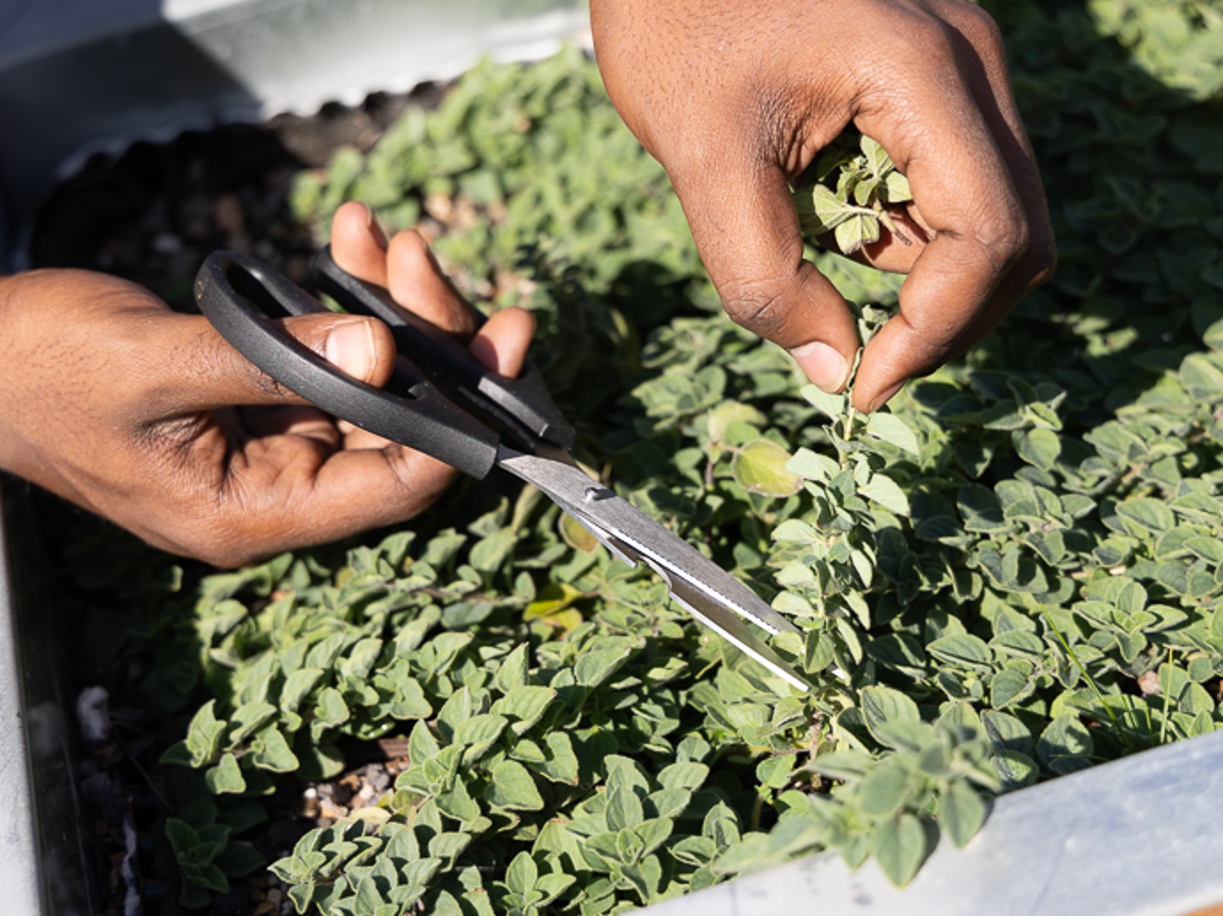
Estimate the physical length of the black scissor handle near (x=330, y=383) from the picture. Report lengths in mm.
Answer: ~90 mm
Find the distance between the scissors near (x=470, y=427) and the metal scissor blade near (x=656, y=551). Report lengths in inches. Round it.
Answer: ~2 in
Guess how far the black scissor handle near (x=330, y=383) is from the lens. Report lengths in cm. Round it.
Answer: ~39 cm
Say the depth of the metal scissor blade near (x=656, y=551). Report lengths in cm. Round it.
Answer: ~39 cm
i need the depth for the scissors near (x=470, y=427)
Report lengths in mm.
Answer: ~405 mm
